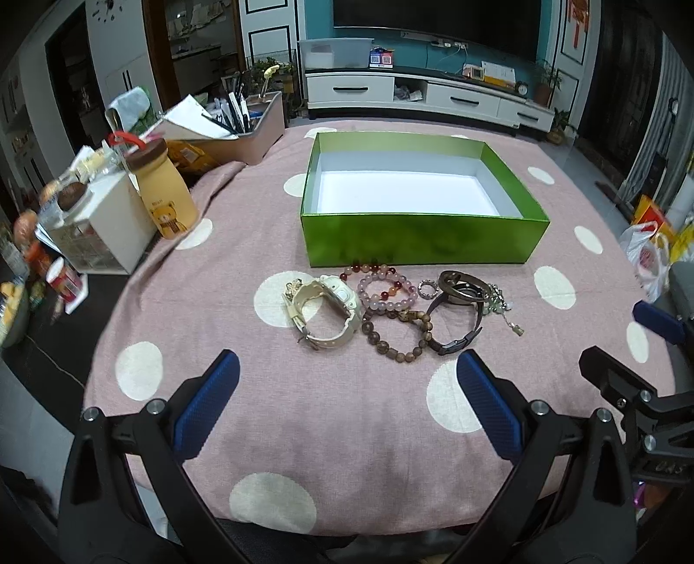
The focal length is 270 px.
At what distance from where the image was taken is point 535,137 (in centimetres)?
171.9

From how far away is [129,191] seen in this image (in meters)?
0.266

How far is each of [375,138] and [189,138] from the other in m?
0.300

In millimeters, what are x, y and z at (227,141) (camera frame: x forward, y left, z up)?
(388, 207, 232)

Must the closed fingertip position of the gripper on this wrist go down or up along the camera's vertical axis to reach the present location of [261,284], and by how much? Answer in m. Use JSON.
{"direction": "up", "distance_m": 0.024}

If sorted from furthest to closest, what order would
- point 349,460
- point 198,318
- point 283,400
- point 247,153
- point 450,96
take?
point 450,96 → point 247,153 → point 198,318 → point 283,400 → point 349,460

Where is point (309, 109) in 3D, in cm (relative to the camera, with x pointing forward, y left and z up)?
(163.4, 26.9, 118.4)

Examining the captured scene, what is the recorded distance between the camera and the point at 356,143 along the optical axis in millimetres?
370

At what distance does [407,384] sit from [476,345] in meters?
0.079

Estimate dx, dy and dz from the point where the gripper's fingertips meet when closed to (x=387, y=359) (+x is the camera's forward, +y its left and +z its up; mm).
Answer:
(94, -36, -40)

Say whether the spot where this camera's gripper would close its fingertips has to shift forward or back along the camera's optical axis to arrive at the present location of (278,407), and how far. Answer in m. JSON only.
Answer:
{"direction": "forward", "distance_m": 0.068}

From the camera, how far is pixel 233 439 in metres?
0.178

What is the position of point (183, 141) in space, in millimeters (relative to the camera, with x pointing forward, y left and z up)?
(338, 270, 220)

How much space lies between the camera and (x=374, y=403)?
201 millimetres

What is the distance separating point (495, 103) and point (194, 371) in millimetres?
2259

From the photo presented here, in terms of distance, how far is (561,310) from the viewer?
244 mm

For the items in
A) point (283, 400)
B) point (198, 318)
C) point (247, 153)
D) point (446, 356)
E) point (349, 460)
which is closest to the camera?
point (349, 460)

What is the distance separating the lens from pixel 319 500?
5.86 inches

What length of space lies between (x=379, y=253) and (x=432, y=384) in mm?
141

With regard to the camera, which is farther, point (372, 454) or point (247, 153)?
point (247, 153)

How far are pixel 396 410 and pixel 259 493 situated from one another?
135 mm

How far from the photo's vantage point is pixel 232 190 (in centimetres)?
39.2

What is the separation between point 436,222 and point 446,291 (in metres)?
0.066

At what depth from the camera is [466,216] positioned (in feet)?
0.761

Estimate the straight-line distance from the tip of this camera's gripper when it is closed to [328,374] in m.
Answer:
0.102

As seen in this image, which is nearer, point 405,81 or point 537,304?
point 537,304

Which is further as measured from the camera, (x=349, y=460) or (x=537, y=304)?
(x=537, y=304)
